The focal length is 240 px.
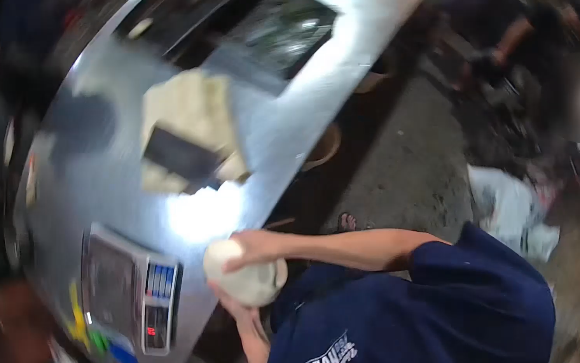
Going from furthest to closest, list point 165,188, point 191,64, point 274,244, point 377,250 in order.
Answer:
point 191,64, point 165,188, point 274,244, point 377,250

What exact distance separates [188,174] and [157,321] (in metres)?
0.436

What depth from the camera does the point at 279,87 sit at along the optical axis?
27.42 inches

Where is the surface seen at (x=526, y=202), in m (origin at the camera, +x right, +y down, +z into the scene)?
(1.791, 0.136, 1.137)

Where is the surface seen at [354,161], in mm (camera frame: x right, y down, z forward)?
(432, -140, 1570)

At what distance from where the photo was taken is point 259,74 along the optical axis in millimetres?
696

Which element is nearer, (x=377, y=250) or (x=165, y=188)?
(x=377, y=250)

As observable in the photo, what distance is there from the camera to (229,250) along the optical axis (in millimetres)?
465

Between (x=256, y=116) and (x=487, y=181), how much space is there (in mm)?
1640

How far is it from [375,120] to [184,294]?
154.4 centimetres

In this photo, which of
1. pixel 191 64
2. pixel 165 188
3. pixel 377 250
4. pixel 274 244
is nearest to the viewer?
pixel 377 250

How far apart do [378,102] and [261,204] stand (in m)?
1.320

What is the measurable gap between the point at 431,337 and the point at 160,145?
0.638 m

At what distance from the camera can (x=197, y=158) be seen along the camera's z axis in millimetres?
570

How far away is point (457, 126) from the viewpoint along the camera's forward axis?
152.8cm

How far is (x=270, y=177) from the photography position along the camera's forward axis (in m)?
0.668

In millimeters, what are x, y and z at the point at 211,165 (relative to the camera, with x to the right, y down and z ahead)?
(-202, -42, 588)

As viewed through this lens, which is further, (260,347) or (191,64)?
(191,64)

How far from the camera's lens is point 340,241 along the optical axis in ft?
1.266

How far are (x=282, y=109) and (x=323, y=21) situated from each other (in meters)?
0.407

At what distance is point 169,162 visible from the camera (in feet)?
1.832

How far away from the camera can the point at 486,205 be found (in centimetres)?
122.6

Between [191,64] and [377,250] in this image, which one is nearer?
[377,250]
